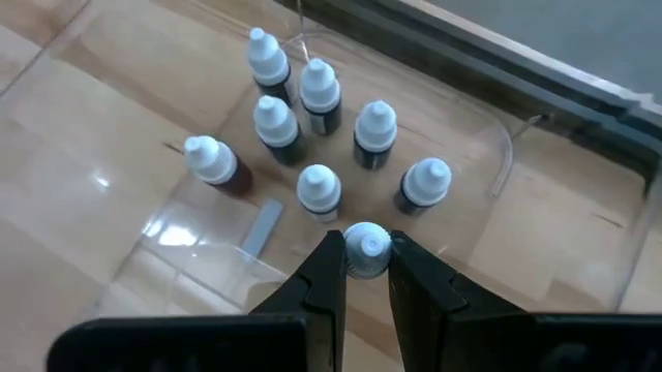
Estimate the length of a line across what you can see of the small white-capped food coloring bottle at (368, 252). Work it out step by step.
True span ≈ 1.6 cm
Edges: (366, 222), (371, 278)
Span in the image = √((371 - 366)² + (278 - 222)²) = 56 px
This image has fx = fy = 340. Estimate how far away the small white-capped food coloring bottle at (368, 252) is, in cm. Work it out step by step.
Distance from the camera = focal length × true span / span in the image = 340 × 1.6 / 56 = 9.7 cm
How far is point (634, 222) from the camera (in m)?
0.170
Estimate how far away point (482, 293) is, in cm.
6.4
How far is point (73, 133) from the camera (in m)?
0.183
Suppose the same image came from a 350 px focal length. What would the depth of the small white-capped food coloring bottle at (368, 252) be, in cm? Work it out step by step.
Distance from the camera = focal length × true span / span in the image = 350 × 1.6 / 56 = 10.0 cm
